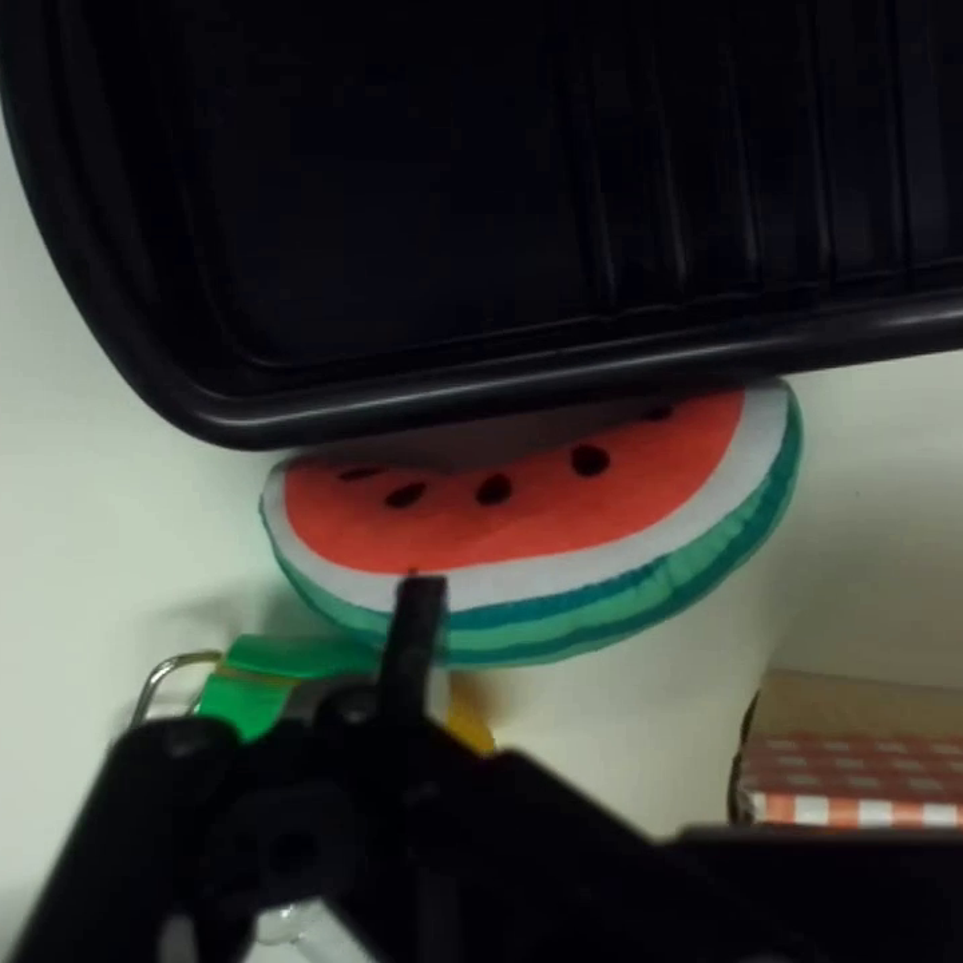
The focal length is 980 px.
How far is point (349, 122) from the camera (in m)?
0.243
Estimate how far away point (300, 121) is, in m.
0.245
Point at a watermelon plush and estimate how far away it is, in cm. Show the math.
Pixel: (583, 537)
Endpoints: (290, 581), (788, 501)
Apparent span = √((788 - 290)² + (581 - 501)²) = 504 px
True span ≈ 11.9 cm
Distance = focal length · true span / apparent span = 980 · 11.9 / 504 = 23.1 cm
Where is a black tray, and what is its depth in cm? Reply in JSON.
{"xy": [411, 216], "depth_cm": 24.8}
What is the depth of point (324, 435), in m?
0.238
